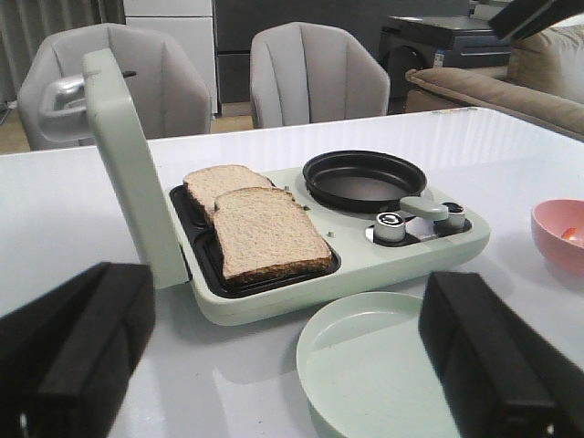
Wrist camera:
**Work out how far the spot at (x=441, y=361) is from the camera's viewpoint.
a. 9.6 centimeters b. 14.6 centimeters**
a

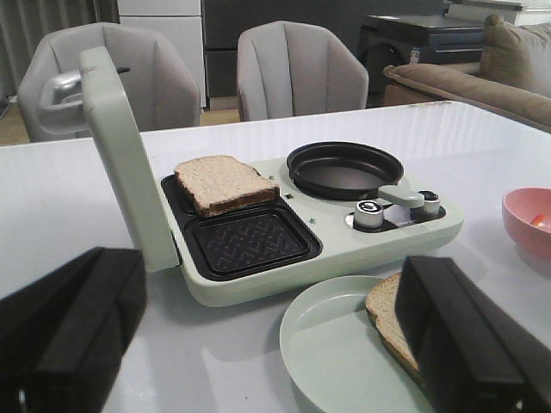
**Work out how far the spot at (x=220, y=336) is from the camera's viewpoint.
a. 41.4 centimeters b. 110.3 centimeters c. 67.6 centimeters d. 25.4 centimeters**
a

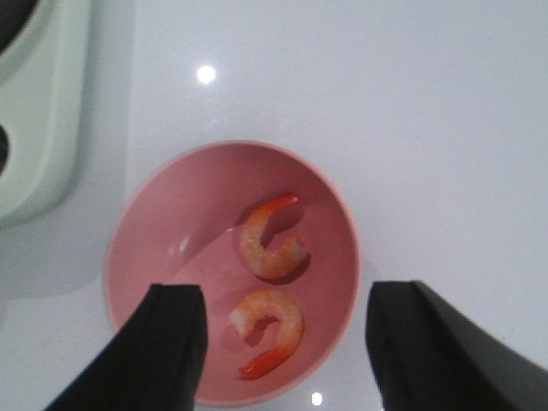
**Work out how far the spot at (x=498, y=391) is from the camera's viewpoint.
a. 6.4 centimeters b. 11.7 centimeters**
a

